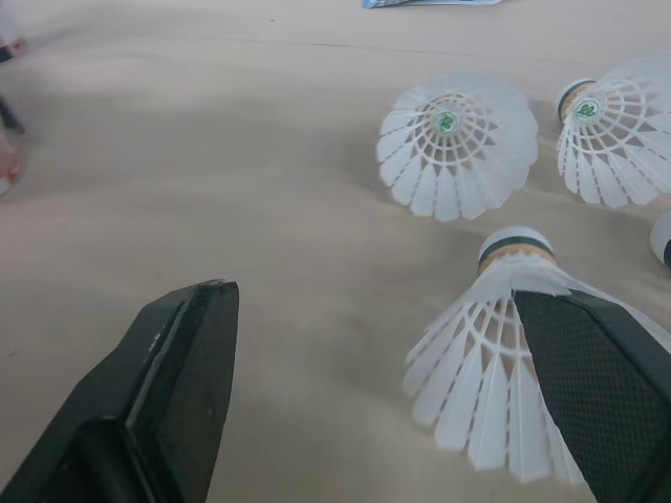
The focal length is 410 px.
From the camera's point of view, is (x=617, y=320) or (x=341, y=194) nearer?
(x=617, y=320)

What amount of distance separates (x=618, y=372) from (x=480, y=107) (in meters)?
0.15

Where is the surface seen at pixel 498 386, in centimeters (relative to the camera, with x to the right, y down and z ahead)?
(4.7, 3.9, 12.1)

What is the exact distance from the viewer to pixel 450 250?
0.16m

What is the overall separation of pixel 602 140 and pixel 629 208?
3.2 centimetres

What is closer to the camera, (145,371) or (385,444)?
(145,371)

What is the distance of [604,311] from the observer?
73 millimetres

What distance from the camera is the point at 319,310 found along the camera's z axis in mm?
145

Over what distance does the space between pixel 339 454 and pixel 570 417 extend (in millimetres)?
60

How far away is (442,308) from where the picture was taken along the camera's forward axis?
14.2 centimetres

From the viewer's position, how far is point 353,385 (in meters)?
0.12

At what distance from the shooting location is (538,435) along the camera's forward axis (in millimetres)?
110

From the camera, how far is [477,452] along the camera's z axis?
10.9cm

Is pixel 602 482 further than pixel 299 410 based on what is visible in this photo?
No

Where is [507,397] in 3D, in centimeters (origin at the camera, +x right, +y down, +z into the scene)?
(4.9, 4.2, 11.8)

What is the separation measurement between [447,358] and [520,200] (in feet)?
0.30

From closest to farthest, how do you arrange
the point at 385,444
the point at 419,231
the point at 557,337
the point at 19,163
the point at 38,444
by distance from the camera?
the point at 38,444 → the point at 557,337 → the point at 385,444 → the point at 419,231 → the point at 19,163

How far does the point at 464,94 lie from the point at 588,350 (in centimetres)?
14.3

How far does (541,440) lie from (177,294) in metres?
0.10

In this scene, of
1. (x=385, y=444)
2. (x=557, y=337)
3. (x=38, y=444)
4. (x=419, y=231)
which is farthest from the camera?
(x=419, y=231)

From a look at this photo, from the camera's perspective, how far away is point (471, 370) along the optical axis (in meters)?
0.12

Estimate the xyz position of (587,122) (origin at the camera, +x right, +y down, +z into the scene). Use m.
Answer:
(0.112, -0.059, 0.182)

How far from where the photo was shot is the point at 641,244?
0.523 feet
